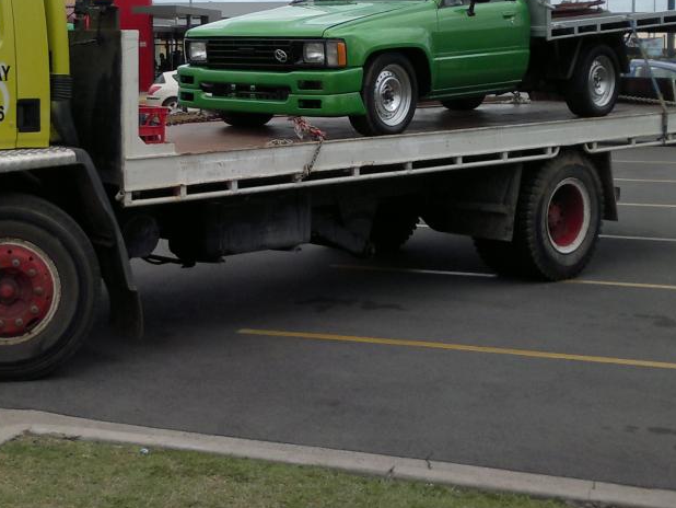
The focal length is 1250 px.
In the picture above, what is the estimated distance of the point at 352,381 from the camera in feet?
24.1

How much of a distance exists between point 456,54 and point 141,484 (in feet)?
19.0

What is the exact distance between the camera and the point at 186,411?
6.66m

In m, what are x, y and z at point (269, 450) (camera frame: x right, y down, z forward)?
(-0.32, 0.91, 5.87)

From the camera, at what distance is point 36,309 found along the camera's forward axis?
694 centimetres

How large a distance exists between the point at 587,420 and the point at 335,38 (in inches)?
140

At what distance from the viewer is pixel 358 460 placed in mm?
5763

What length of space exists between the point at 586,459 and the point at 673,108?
6900 mm

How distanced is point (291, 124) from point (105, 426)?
440 centimetres

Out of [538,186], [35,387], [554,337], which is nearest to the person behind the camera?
[35,387]

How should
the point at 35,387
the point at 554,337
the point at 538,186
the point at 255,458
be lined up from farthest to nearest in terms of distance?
the point at 538,186 > the point at 554,337 > the point at 35,387 > the point at 255,458

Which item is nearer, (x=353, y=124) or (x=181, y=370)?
(x=181, y=370)

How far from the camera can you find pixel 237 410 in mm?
6699

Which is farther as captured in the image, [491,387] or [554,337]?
[554,337]

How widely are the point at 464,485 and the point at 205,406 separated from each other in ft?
5.95

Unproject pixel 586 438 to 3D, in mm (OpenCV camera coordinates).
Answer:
(1213, 900, 6412)

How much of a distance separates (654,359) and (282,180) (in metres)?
2.59

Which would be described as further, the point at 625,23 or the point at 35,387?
the point at 625,23

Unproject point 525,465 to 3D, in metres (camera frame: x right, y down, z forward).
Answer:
(0.85, 0.96, 5.94)

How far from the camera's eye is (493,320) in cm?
920

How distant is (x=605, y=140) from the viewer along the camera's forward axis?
11048mm

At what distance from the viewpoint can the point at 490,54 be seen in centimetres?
1049

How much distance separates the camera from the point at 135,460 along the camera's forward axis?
5568 mm
